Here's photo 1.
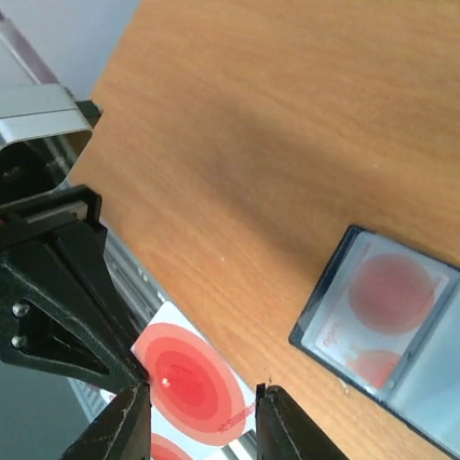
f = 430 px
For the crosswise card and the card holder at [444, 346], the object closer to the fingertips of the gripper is the crosswise card.
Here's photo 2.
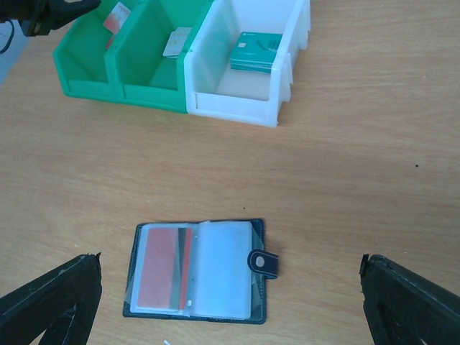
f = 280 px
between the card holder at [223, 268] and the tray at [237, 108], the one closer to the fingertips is the card holder.
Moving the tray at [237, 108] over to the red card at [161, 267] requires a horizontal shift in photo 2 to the left.
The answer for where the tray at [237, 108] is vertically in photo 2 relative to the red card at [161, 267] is up.
